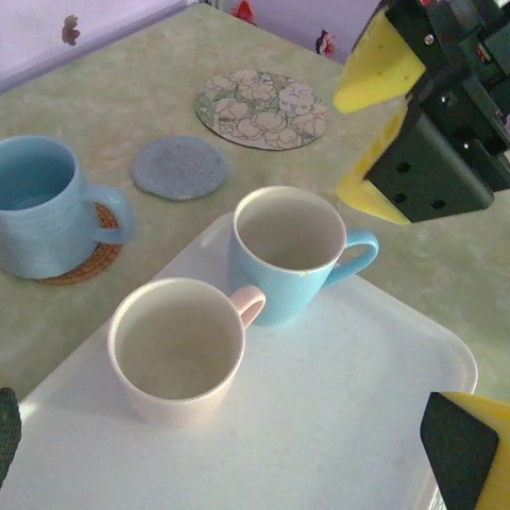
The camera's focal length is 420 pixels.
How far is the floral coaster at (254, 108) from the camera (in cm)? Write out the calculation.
Physical size: about 18.1 cm
Edge pixels: (195, 98), (327, 122)
Apparent size = sqrt((327 - 195)^2 + (122 - 98)^2) = 134 px
Depth = focal length * physical size / apparent size = 420 * 18.1 / 134 = 56.7 cm
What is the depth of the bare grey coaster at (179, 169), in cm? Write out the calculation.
Physical size: about 10.9 cm
Edge pixels: (132, 168), (227, 168)
Apparent size = 227 - 132 = 95 px
Depth = focal length * physical size / apparent size = 420 * 10.9 / 95 = 48.2 cm
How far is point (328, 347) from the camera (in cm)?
36.0
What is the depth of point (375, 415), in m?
0.328
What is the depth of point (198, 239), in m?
0.409
